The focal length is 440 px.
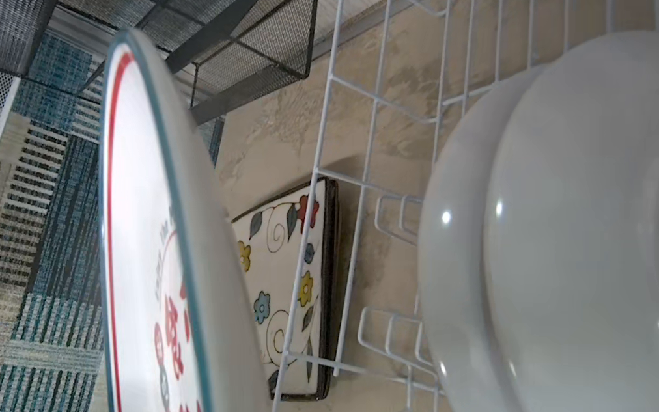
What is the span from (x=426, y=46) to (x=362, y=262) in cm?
22.1

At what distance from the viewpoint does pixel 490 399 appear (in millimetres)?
172

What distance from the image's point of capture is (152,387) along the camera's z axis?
175 mm

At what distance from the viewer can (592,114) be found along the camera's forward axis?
179 mm

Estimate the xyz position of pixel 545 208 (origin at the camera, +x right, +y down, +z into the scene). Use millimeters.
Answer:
(74, 1, 167)

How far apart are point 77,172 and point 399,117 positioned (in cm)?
54.2

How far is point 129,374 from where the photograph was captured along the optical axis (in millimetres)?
191

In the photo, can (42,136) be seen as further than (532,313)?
Yes

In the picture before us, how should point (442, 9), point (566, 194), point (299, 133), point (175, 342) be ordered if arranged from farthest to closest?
point (299, 133), point (442, 9), point (566, 194), point (175, 342)

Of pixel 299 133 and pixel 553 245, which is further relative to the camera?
pixel 299 133

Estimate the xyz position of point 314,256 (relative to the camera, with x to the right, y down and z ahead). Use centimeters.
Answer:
(-2.0, 5.0, 46.4)

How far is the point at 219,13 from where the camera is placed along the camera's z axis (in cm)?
59.8

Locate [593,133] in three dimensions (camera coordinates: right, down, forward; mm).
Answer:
(93, -25, 176)

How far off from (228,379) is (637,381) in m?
0.15

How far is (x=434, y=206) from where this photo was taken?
19.2 cm

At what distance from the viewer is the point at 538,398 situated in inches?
6.30

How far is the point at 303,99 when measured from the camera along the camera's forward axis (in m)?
0.62

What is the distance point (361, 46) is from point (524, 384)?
1.550ft

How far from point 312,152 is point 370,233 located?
159 millimetres

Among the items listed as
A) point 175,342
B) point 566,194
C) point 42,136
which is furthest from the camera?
point 42,136

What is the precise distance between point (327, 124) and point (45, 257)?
19.33 inches

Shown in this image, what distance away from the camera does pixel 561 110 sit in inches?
7.11
